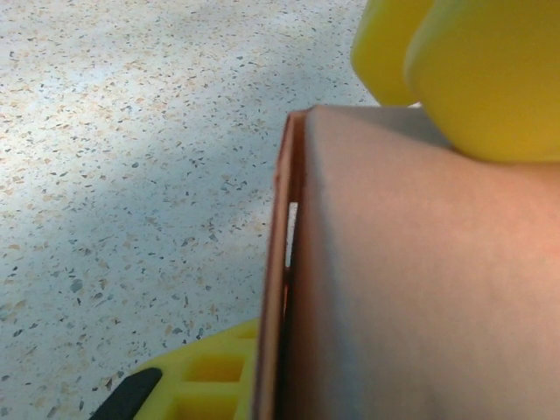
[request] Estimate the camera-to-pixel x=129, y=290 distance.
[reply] 12.9 centimetres
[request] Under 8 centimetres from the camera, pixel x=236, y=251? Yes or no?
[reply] no
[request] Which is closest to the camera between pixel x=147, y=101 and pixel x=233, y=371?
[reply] pixel x=233, y=371
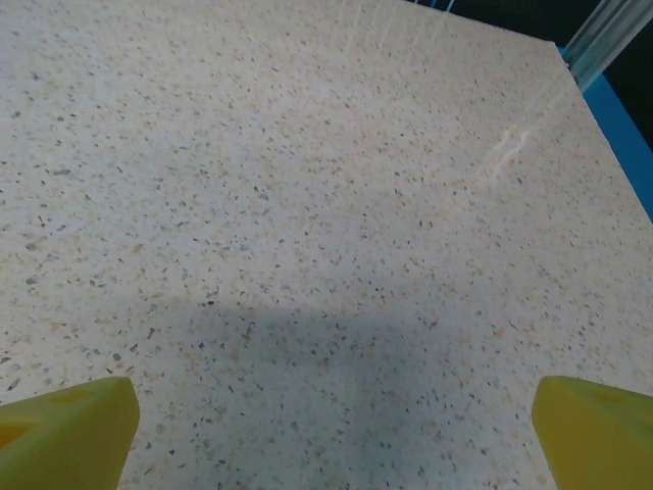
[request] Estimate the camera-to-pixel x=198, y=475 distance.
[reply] 14.7 centimetres
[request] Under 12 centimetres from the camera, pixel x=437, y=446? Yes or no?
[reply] no
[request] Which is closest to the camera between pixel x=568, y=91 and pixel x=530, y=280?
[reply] pixel x=530, y=280
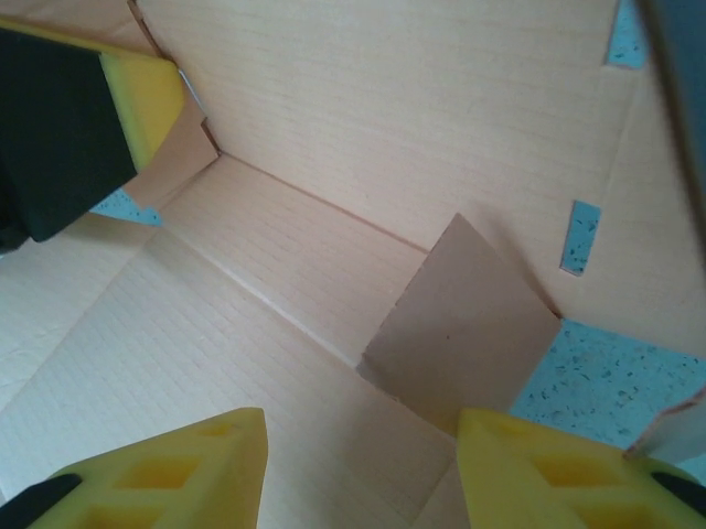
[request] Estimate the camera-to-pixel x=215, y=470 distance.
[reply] 6.6 centimetres
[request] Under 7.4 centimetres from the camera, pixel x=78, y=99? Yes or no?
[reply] no
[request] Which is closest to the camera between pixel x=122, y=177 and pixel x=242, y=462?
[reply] pixel x=242, y=462
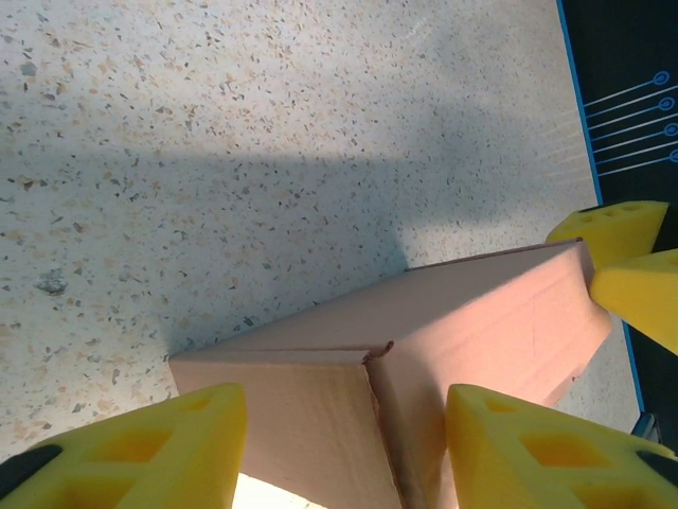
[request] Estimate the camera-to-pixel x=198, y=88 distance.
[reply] 17.7 centimetres
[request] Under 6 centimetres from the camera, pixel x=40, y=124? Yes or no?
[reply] no
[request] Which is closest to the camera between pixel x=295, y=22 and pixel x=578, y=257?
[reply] pixel x=578, y=257
